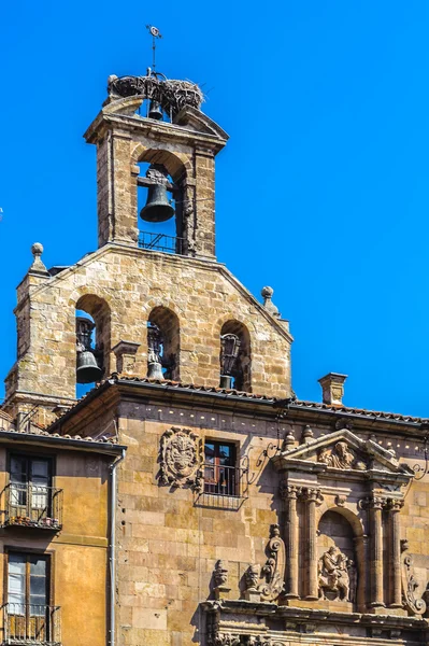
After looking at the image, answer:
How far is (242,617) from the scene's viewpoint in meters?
60.8

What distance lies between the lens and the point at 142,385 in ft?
201

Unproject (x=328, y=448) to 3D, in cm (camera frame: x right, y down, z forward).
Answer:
(306, 337, 6369)

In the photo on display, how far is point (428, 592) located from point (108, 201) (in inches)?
630

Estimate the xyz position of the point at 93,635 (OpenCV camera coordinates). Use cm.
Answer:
(-300, 770, 5844)

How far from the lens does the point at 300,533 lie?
2458 inches

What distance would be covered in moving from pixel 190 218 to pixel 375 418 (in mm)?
11041

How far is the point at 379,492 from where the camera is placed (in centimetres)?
6384

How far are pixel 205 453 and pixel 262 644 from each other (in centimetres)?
524

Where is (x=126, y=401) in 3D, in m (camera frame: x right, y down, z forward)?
(-2.27, 2.01, 61.09)

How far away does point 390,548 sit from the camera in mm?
63500

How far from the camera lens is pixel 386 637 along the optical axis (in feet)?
205

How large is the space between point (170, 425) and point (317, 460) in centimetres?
441

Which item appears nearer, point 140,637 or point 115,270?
point 140,637

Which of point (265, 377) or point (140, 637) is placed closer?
point (140, 637)

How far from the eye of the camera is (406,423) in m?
65.0

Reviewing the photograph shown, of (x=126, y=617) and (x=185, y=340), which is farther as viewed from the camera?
(x=185, y=340)

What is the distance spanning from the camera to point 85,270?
6962cm

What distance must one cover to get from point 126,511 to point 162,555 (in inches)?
56.9

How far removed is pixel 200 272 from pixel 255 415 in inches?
375

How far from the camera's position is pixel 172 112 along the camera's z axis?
7350 centimetres
